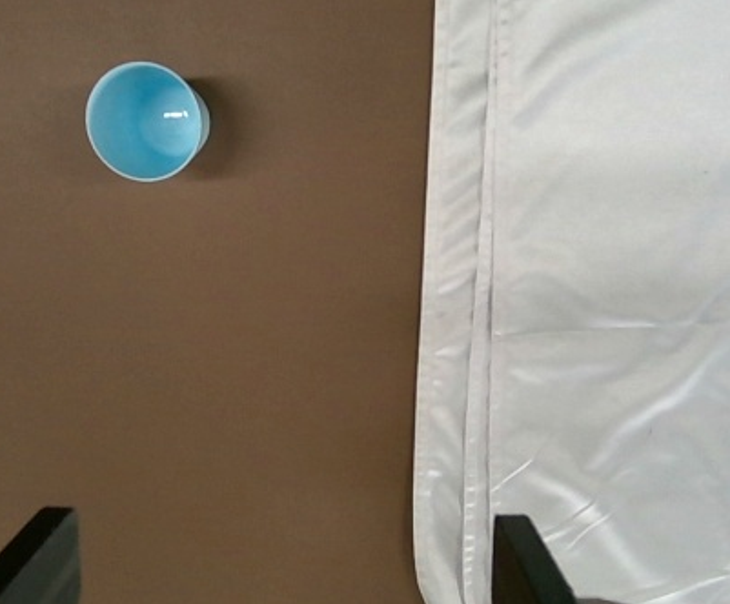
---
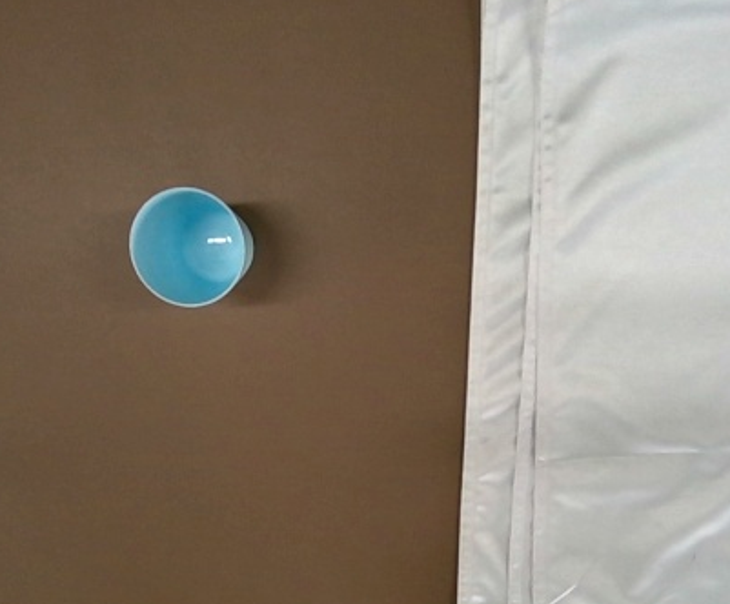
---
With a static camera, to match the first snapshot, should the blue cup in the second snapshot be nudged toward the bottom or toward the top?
toward the top
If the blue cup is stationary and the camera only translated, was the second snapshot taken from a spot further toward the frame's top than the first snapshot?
yes
